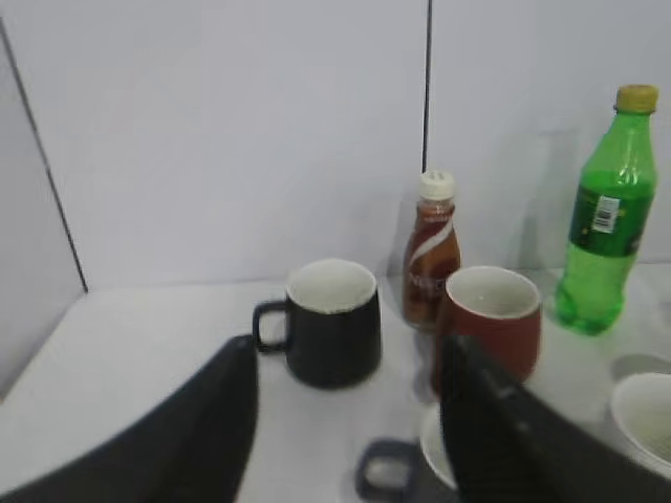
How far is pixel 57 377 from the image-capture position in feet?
1.631

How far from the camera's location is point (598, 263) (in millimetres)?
476

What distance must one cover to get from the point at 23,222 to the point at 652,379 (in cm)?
55.7

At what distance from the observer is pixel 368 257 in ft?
1.974

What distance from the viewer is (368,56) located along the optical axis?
50.0cm

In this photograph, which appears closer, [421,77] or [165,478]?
[165,478]

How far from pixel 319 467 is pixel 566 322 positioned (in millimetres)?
293

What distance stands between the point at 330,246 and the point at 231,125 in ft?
0.574

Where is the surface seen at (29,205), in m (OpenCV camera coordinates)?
(-0.307, -0.028, 0.523)

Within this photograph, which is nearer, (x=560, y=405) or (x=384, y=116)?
(x=560, y=405)

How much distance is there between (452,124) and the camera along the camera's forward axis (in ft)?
1.756

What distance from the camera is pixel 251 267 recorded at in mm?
604

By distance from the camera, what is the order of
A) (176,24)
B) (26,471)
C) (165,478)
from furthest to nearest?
(176,24) > (26,471) > (165,478)

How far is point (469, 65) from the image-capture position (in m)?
0.509

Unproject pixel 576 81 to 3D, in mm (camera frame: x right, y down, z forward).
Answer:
(241, -153, 521)

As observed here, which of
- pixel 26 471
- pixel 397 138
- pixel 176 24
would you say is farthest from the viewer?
pixel 397 138

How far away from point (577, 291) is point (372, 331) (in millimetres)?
215

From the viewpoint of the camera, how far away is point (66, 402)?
0.467 meters

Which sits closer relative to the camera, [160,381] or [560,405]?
[560,405]

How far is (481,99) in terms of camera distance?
0.525 m

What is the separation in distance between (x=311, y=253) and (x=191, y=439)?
0.521m

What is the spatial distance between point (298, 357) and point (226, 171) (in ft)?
0.715

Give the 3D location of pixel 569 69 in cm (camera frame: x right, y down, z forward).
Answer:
(23.2, -16.3, 51.6)
